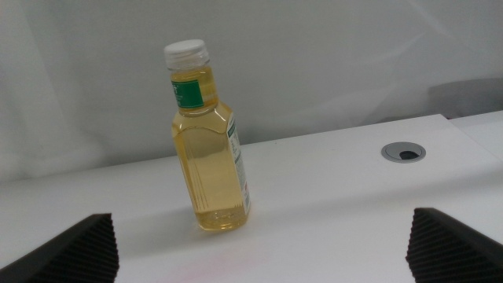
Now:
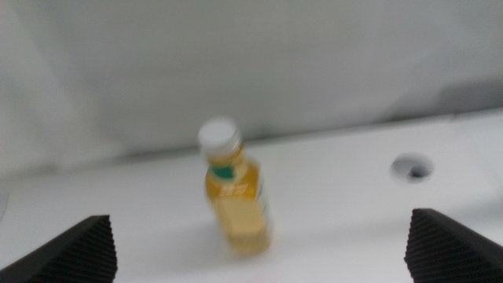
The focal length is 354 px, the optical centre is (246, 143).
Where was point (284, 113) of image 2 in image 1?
[268, 118]
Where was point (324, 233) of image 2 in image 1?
[309, 208]
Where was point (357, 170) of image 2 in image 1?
[345, 158]
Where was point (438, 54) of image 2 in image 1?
[415, 55]
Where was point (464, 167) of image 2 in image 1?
[459, 147]
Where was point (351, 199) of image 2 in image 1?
[338, 179]
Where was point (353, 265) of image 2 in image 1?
[341, 232]
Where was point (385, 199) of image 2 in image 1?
[375, 177]
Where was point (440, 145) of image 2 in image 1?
[430, 135]
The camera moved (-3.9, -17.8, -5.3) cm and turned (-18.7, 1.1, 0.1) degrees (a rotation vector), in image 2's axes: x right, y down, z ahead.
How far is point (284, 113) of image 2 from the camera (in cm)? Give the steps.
Match in image 1: (268, 118)
Lens distortion: small
Corrected for the turn = (268, 118) rotated by (18.7, -1.1, -0.1) degrees = (262, -5)
Disparity in y = -5 − 113 = -118 px
Pixels from centre = -5 − 143 = -148 px
Depth = (focal length × move down − pixels from centre × move ahead) ÷ disparity = (354 × (-17.8) − (-148) × (-5.3)) ÷ (-118) = (-6301.2 − 784.4) ÷ (-118) = -7085.6 ÷ (-118) = 60.0 cm
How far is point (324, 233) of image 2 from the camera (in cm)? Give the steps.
Match in image 1: (309, 208)
Lens distortion: small
Corrected for the turn = (309, 208) rotated by (18.7, -1.1, -0.1) degrees = (302, 91)
Disparity in y = 91 − 233 = -142 px
Pixels from centre = 91 − 143 = -52 px
Depth = (focal length × move down − pixels from centre × move ahead) ÷ disparity = (354 × (-17.8) − (-52) × (-5.3)) ÷ (-142) = (-6301.2 − 275.6) ÷ (-142) = -6576.8 ÷ (-142) = 46.3 cm
